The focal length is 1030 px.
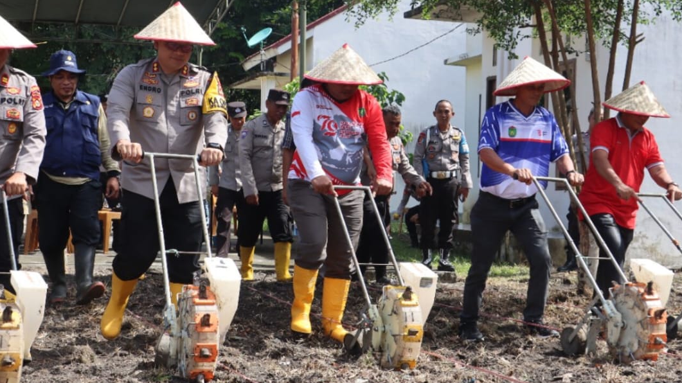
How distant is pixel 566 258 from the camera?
12.6 meters

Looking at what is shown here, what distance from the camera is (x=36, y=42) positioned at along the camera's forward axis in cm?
1647

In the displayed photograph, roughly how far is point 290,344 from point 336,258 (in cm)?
62

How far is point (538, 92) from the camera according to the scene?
7044 mm

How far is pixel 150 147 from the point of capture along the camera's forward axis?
6.30 m

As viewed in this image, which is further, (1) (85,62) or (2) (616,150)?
(1) (85,62)

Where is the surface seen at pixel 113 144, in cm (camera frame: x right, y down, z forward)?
(-131, -27, 592)

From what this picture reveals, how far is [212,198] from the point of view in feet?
41.2

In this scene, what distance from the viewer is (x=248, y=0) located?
33.8 m

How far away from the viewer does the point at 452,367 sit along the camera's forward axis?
604cm

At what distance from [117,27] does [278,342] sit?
8803 millimetres

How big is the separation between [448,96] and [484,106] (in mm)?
6502

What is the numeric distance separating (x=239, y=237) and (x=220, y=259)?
463 cm

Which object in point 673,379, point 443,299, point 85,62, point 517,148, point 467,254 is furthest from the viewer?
point 85,62

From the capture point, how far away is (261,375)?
557 centimetres

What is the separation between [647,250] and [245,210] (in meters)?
5.43

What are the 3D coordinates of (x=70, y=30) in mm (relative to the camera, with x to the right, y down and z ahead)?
(-6385, -3797, 24373)

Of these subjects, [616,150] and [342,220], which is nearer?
[342,220]

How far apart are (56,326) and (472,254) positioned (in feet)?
9.60

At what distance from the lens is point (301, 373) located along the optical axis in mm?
5593

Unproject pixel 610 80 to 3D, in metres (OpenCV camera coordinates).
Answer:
(2.38, -0.98, 9.17)

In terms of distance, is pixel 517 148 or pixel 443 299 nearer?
pixel 517 148

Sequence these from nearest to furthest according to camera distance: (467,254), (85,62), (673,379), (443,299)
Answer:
(673,379), (443,299), (467,254), (85,62)
